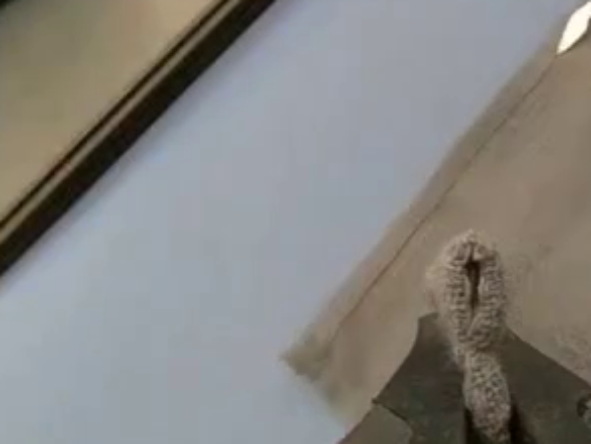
Camera-to-point 448,338 range?
90 mm.

Point 27,208 is it farther from camera than point 394,273?
Yes.

Estimate depth: point 228,442.
296 mm.

Judging from the image, how far is point 228,442 from point 468,120?
193 mm.

Range to point 468,120?
325 mm.

Please report the distance between the lens and point 374,243.
314 mm.

What is the Euclidean distance between point 341,348 and point 448,338?
210 mm.

